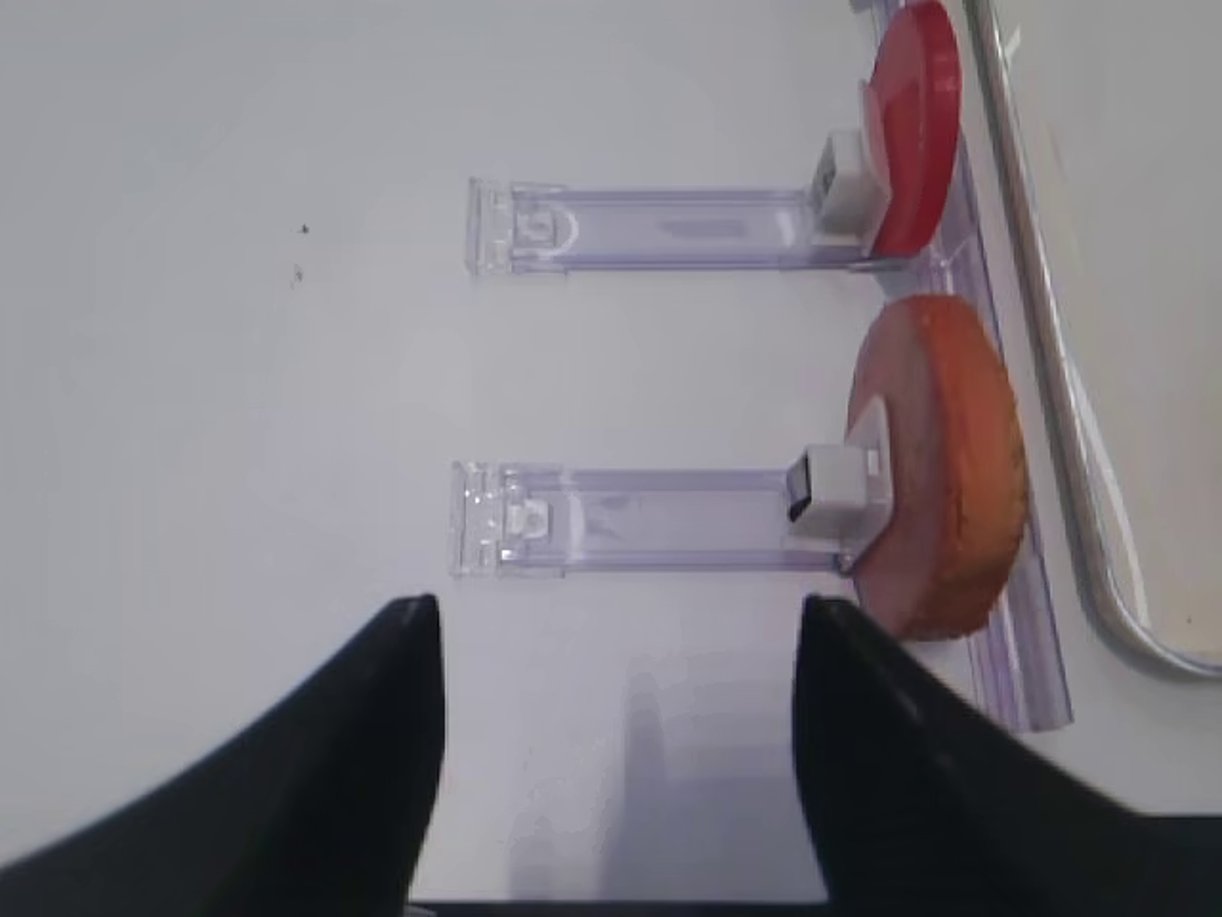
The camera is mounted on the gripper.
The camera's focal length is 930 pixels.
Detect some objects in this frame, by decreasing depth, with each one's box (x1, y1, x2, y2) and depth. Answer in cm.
clear plastic rail: [466, 180, 894, 273], 35.1 cm
metal tray: [964, 2, 1222, 678], 30.9 cm
clear plastic rail: [451, 462, 838, 575], 30.7 cm
red round disc: [869, 0, 962, 256], 28.9 cm
clear plastic rail: [871, 0, 1073, 732], 28.2 cm
orange round disc: [848, 296, 1027, 640], 21.6 cm

